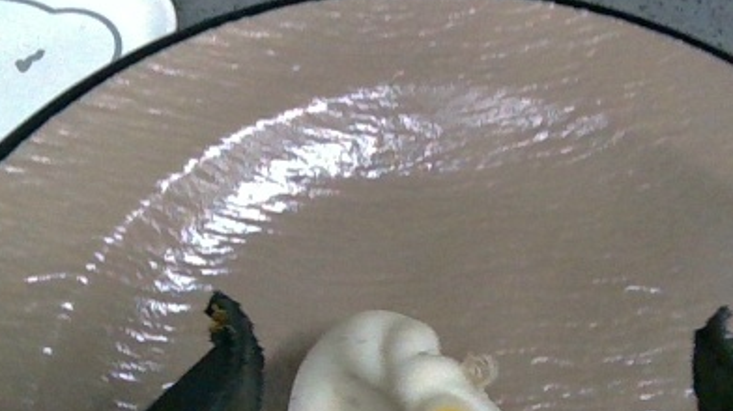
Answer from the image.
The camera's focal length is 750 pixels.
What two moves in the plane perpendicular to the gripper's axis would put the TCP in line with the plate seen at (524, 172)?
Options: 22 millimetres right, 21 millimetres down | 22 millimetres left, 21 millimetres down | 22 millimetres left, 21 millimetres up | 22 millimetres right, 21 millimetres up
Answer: 22 millimetres right, 21 millimetres down
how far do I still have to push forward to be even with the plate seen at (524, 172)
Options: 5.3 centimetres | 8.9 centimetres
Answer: 8.9 centimetres
